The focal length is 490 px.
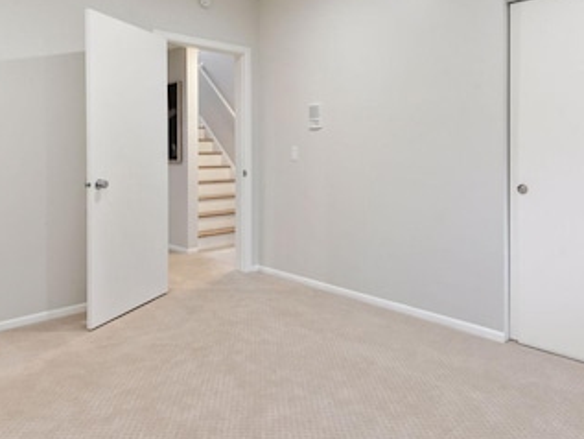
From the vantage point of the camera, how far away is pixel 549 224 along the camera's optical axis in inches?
105

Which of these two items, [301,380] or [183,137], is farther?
[183,137]

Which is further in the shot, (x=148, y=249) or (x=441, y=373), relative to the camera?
(x=148, y=249)

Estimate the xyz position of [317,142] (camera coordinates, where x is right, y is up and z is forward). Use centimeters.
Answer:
(22, 64, 399)

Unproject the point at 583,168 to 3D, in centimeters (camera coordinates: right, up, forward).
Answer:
(155, 27, 248)

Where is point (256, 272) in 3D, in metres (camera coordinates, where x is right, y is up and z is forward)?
(-0.30, -0.45, 4.68)

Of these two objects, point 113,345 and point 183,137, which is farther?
point 183,137

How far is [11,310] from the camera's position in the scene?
3.36 meters

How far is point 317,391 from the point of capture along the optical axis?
7.83ft

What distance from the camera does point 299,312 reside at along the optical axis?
139 inches

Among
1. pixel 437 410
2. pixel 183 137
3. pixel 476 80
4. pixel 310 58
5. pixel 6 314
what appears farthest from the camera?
pixel 183 137

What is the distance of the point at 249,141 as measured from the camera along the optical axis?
14.7ft

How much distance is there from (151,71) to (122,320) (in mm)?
1746

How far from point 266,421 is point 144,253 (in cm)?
195

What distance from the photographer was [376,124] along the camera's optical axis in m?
3.48

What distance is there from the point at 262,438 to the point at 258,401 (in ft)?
0.98

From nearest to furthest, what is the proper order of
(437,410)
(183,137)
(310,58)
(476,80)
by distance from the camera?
(437,410) → (476,80) → (310,58) → (183,137)

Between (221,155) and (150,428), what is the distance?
5.23m

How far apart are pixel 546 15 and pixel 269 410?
8.05ft

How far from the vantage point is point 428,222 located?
3213 millimetres

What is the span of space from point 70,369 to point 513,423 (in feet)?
6.95

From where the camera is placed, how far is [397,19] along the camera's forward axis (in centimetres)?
323

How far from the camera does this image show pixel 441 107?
3.04m
